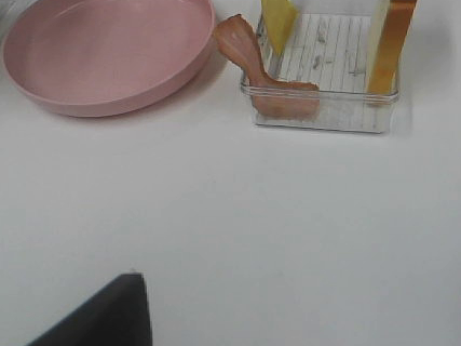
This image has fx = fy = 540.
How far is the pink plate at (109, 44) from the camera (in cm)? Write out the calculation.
Actual size ≈ 19.7 cm
Opposite edges: (6, 68), (213, 21)
Apparent size = √((213 - 6)² + (68 - 21)²) = 212 px
Distance from the camera = focal length · actual size / apparent size = 540 · 19.7 / 212 = 50.2 cm
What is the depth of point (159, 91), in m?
0.48
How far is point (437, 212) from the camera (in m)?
0.42
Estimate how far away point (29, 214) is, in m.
0.43
